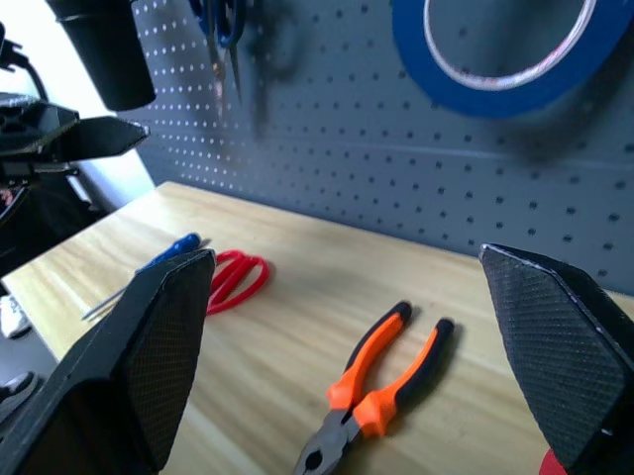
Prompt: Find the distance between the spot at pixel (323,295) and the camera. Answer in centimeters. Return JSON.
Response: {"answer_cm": 36.1}

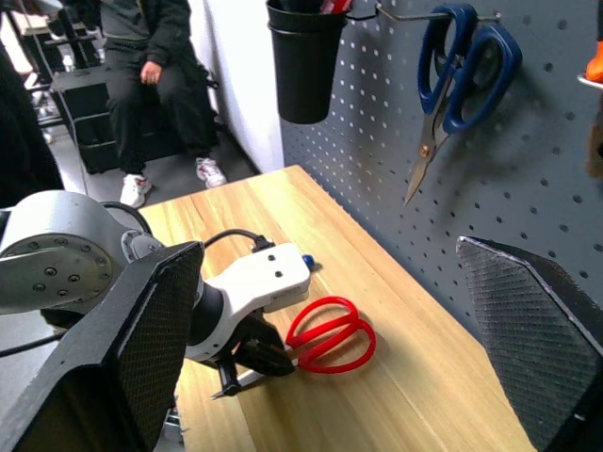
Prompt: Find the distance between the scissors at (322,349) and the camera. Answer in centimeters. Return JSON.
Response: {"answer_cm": 37.1}

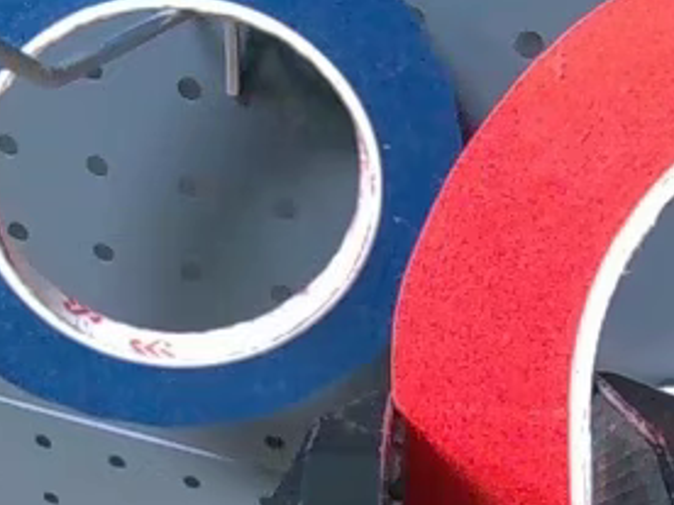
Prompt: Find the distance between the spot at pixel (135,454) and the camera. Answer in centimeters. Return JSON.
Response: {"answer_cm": 31.5}

